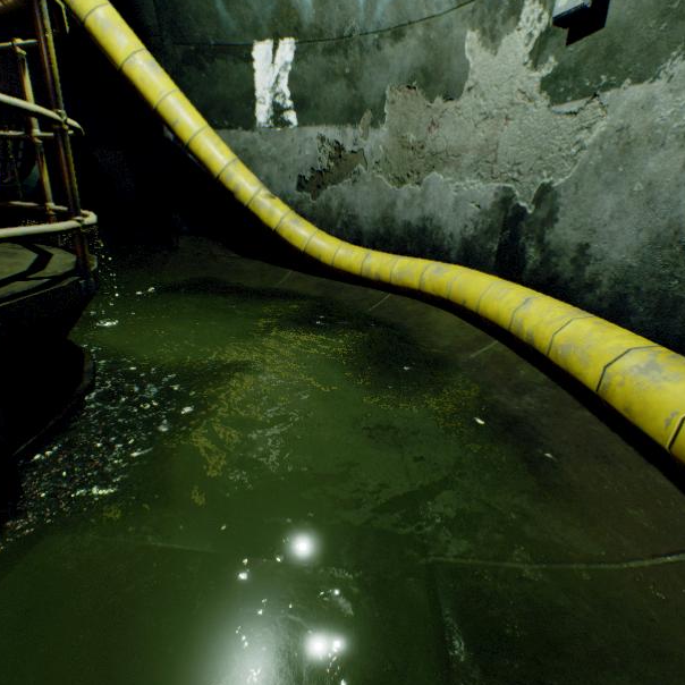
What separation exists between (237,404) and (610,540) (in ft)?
7.27

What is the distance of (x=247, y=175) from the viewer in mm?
4627

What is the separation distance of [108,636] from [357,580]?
0.91m

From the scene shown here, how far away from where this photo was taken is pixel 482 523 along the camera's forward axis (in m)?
1.67

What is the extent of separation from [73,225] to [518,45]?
3691 millimetres

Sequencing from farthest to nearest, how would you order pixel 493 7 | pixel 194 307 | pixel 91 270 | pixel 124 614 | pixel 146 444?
pixel 194 307, pixel 493 7, pixel 146 444, pixel 91 270, pixel 124 614

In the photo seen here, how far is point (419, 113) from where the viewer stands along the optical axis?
4.07 meters

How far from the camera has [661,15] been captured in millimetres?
2143

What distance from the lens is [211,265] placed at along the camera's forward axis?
18.1 ft

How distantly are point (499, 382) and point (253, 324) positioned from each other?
8.97 ft

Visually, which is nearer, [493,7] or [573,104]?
[573,104]

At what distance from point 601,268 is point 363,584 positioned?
8.34 ft

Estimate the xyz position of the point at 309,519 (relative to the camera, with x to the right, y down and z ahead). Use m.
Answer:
(-0.17, 0.86, 1.77)

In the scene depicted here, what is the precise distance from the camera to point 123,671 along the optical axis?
117 centimetres

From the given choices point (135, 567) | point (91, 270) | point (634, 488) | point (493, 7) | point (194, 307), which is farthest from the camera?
point (194, 307)

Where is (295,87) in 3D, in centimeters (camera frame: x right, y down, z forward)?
(-63, -337, 473)

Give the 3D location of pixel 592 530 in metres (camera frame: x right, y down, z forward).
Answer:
(1.07, 0.81, 1.61)

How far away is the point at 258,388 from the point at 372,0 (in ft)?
14.2

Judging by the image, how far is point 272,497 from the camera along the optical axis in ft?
6.17

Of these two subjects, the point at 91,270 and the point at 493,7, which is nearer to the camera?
the point at 91,270

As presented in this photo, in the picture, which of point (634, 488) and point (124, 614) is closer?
point (124, 614)

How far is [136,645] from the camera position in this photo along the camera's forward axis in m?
1.24

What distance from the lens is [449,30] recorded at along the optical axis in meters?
3.57
